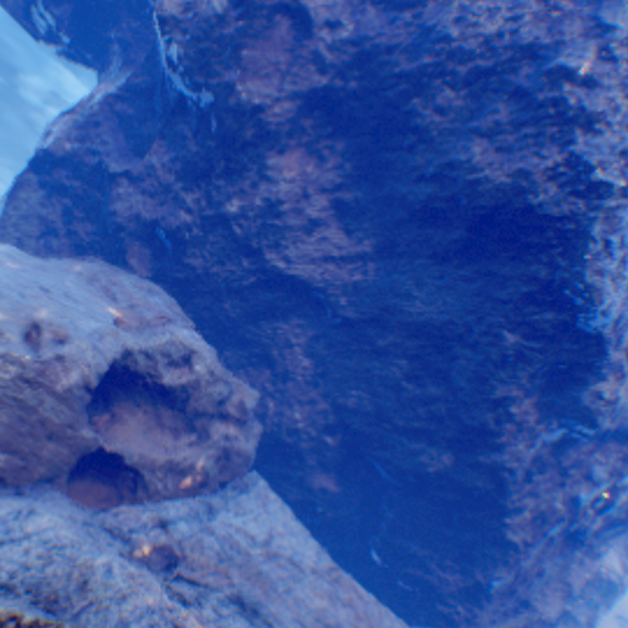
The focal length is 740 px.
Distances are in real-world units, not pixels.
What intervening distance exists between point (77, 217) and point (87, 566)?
452 centimetres

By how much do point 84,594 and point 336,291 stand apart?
160 inches

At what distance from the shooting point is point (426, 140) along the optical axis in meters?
6.34

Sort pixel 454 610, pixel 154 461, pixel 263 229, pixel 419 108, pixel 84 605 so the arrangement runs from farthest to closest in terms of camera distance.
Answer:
pixel 454 610 → pixel 263 229 → pixel 419 108 → pixel 154 461 → pixel 84 605

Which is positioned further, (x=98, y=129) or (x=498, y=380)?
(x=98, y=129)

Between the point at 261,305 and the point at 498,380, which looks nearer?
the point at 498,380

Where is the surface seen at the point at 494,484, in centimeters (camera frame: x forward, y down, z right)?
(680, 145, 145)

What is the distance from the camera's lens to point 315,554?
6.03 m

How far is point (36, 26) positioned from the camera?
7.97 m

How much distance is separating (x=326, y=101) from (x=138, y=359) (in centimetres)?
273

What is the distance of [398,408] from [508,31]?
10.6 feet

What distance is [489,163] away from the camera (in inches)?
238

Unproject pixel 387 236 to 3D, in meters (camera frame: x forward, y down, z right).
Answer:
(6.72, -0.68, 0.57)

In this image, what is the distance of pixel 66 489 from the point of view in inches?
221

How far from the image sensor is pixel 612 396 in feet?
21.1

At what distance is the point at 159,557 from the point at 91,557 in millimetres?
1163

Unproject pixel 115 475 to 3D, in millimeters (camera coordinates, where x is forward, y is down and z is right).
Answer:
(5778, 1295, -1608)

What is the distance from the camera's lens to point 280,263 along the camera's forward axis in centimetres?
685

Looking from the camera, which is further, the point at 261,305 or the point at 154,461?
the point at 261,305

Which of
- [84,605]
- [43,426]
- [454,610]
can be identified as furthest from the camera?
[454,610]

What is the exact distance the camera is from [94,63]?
843 centimetres

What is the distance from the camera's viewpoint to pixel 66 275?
6.19 metres

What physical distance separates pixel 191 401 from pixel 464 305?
239 cm
